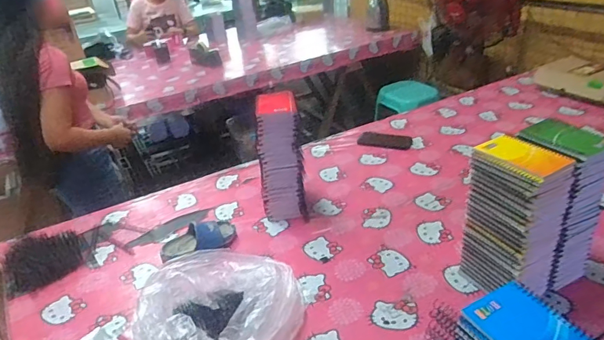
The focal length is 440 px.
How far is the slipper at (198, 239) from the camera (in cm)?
103.4
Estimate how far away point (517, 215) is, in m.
0.763
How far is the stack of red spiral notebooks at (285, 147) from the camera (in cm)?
108.2
